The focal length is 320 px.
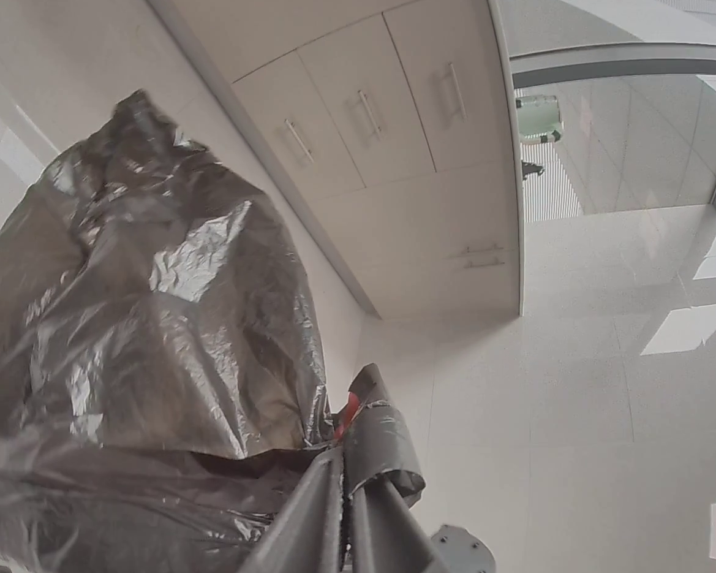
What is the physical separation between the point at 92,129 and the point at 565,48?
5.018 feet

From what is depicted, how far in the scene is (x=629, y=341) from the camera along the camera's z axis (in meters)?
1.065

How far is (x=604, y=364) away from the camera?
1.065 metres

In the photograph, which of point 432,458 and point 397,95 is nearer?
point 397,95

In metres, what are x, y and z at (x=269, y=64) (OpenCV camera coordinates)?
(-0.216, -0.561, 0.685)

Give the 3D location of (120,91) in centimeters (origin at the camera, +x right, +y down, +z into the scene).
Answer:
(-54.6, -45.9, 55.1)

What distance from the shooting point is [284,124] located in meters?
0.828

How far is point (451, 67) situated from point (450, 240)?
1.913 feet

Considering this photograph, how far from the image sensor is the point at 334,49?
63.8 cm

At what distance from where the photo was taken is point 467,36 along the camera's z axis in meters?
0.560

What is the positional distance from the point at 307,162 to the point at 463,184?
1.553 ft

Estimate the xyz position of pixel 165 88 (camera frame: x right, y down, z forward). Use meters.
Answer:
(-0.500, -0.525, 0.666)

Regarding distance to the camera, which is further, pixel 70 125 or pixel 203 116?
pixel 203 116

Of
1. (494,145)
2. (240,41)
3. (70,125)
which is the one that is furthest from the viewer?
(494,145)

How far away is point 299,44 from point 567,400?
1.445 metres

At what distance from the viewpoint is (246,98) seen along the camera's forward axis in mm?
771

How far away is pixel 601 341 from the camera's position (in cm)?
112.2

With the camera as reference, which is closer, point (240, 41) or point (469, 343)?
point (240, 41)

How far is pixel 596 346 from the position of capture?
3.678 feet

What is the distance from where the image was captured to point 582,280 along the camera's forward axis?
4.318ft

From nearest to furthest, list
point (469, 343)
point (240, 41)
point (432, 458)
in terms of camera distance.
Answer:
point (240, 41), point (432, 458), point (469, 343)

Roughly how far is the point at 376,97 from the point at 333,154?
22.0 centimetres

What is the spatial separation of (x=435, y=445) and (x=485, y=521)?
348mm
